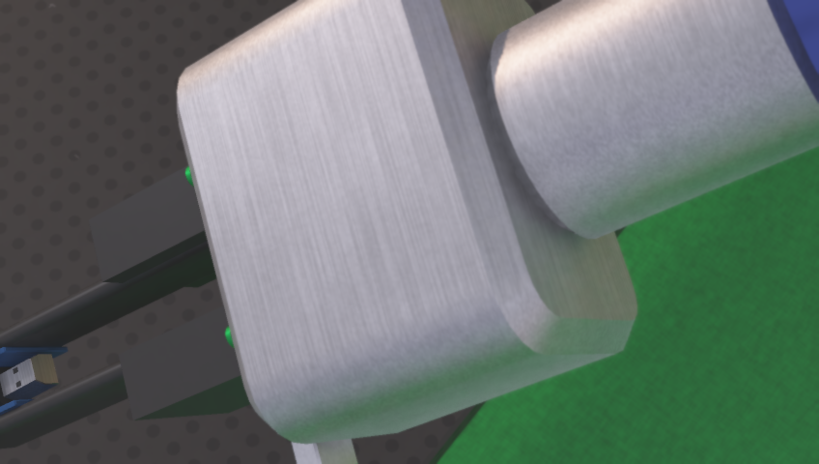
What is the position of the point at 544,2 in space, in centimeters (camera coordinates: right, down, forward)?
(6.3, -10.7, 54.5)

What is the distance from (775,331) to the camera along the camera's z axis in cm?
140.2

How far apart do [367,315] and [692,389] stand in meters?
1.232

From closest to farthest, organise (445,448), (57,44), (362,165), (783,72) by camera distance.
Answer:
(783,72), (362,165), (445,448), (57,44)

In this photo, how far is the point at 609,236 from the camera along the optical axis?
0.234 metres

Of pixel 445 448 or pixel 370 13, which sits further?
pixel 445 448

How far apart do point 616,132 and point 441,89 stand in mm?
31

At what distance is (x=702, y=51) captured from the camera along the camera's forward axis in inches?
7.27

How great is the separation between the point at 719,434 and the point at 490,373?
1221mm

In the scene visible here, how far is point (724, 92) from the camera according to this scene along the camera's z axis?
0.608ft

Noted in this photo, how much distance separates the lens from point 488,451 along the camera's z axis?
1347 mm

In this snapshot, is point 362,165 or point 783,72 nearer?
point 783,72

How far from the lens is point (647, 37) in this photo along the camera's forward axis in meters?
0.189

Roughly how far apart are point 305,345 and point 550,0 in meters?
0.369

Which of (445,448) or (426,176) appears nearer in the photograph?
(426,176)

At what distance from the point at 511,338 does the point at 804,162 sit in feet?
4.537

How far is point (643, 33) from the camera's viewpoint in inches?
7.46

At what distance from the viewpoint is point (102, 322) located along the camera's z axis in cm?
28.4

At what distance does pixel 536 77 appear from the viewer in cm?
19.9

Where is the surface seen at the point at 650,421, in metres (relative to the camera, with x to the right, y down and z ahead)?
(0.280, 0.221, 1.360)

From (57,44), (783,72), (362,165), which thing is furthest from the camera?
(57,44)

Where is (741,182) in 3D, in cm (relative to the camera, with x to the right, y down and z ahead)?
(41.8, -6.3, 147.5)

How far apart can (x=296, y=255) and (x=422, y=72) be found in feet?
0.133
